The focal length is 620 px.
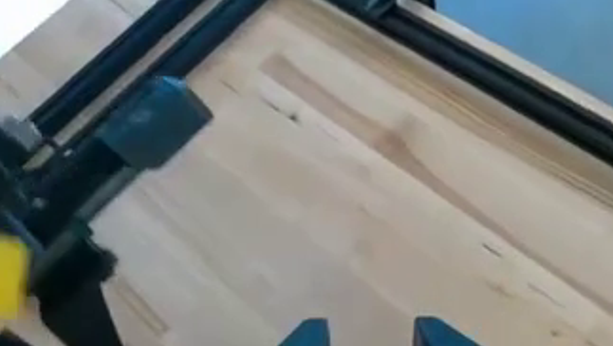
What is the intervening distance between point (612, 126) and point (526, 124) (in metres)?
0.061

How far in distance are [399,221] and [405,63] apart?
0.149 metres

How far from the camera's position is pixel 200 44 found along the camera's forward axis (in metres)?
0.580

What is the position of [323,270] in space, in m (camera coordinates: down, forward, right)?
(0.073, 0.455, 0.013)

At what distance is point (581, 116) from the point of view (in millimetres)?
462

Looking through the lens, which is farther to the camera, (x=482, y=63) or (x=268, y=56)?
(x=268, y=56)

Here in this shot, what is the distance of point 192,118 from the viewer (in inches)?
7.92

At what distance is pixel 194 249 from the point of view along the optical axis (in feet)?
1.596

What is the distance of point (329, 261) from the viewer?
0.459 metres

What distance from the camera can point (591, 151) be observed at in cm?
45.8

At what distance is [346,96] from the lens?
1.748ft

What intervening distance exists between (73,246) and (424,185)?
322 millimetres

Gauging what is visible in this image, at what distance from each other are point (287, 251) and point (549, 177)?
0.668ft

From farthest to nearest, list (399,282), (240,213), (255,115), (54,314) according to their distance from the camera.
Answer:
1. (255,115)
2. (240,213)
3. (399,282)
4. (54,314)

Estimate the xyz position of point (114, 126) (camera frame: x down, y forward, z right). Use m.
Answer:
(-0.014, 0.193, -0.059)

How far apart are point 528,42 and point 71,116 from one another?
132.6cm

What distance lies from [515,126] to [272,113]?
20.0 centimetres

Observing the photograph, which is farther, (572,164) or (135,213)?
(135,213)

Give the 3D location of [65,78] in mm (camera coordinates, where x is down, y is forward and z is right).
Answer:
(-88, 603, -230)

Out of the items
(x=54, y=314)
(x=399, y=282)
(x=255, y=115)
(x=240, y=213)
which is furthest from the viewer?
(x=255, y=115)

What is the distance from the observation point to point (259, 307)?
1.479 ft

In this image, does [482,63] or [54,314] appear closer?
[54,314]

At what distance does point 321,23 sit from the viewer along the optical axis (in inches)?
22.82
